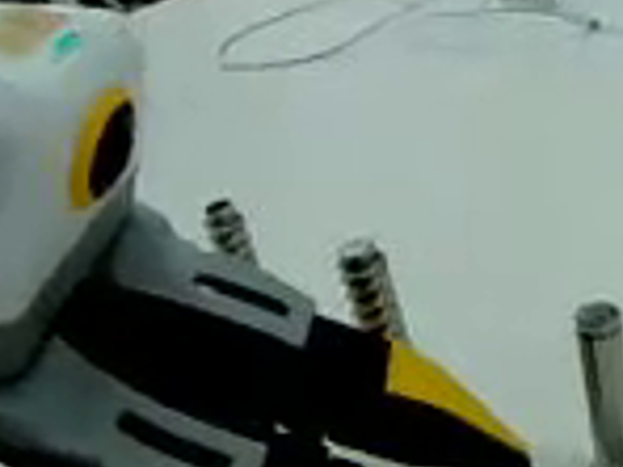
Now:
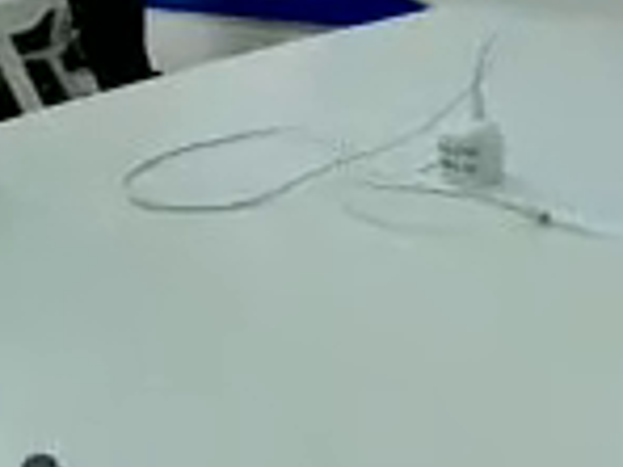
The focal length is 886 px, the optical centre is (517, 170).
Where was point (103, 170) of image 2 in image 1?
[196, 48]
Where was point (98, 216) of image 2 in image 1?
[200, 83]
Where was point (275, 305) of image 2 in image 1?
[374, 115]
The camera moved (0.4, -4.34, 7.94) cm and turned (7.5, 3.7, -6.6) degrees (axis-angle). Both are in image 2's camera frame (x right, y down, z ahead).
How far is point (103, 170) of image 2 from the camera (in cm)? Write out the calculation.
Match in image 1: (196, 48)
Lens distortion: too large to triangulate
Depth by eye ≈ 63.0 cm
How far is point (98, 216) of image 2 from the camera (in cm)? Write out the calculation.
Match in image 1: (200, 83)
Lens distortion: too large to triangulate
Depth by eye ≈ 54.2 cm
